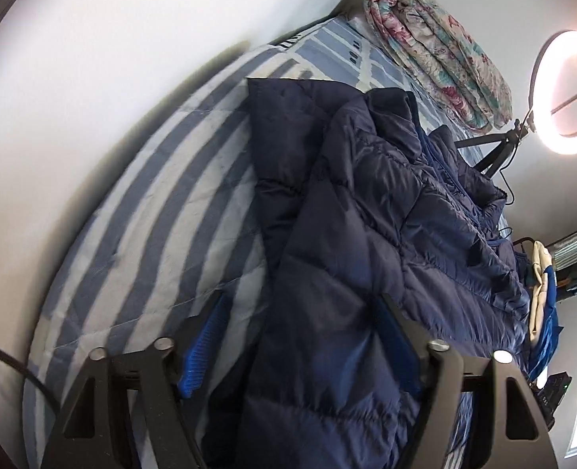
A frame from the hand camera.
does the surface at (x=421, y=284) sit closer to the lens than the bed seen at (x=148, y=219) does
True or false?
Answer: False.
